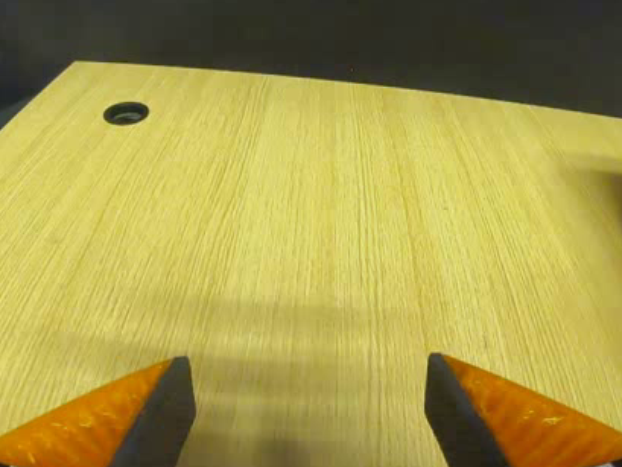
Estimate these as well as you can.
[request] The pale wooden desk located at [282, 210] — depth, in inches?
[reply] Approximately 18.5 inches.
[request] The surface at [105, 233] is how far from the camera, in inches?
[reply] That's 16.4 inches.
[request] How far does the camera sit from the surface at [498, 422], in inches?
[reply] About 4.4 inches from the camera.
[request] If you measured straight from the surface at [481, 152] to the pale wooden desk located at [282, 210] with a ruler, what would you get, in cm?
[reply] I get 27.6 centimeters.
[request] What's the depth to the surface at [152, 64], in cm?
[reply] Depth: 63.6 centimeters.
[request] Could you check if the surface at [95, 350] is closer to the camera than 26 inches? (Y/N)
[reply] Y
